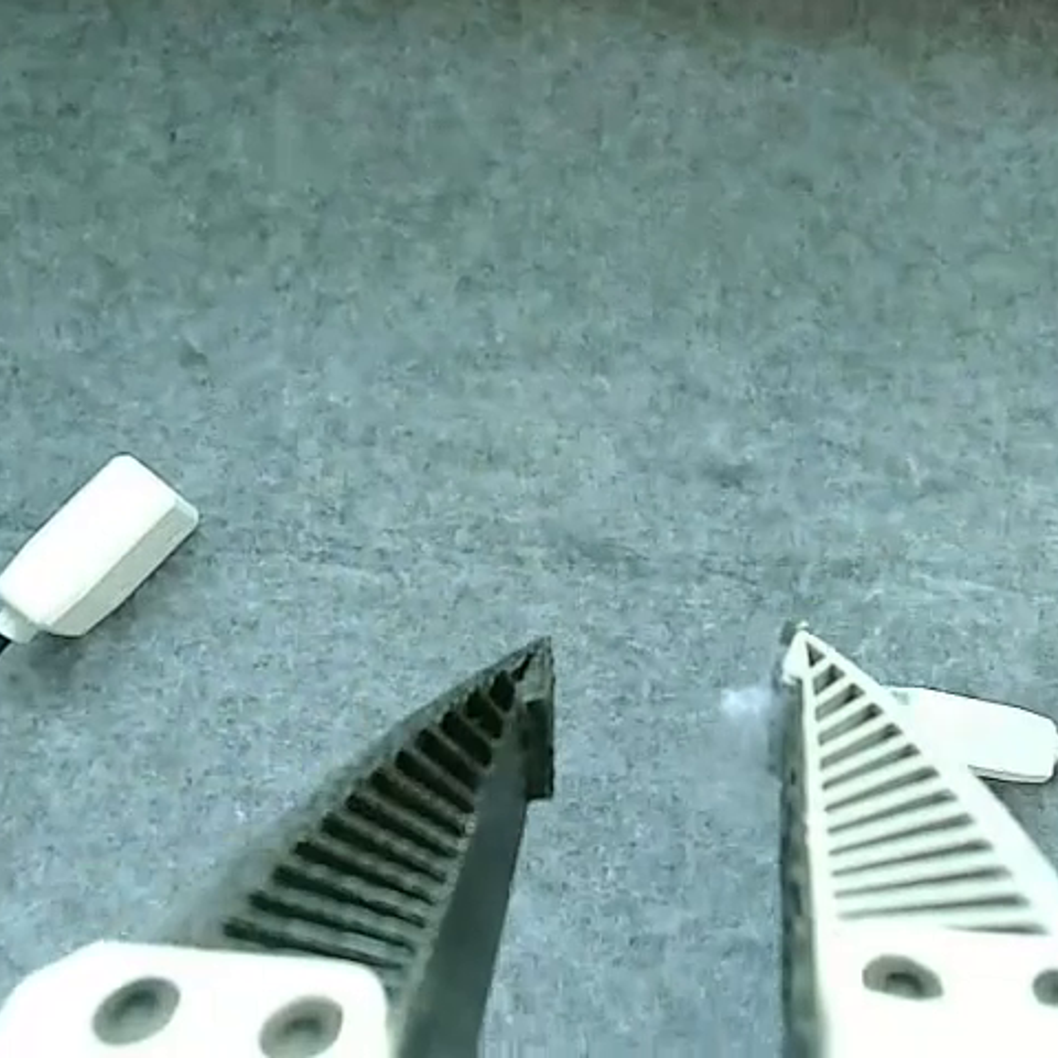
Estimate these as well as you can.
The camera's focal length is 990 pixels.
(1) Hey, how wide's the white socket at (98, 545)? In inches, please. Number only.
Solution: 1.1
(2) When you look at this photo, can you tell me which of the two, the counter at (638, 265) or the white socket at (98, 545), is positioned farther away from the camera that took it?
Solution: counter
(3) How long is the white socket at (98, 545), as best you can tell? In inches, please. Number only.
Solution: 1.9
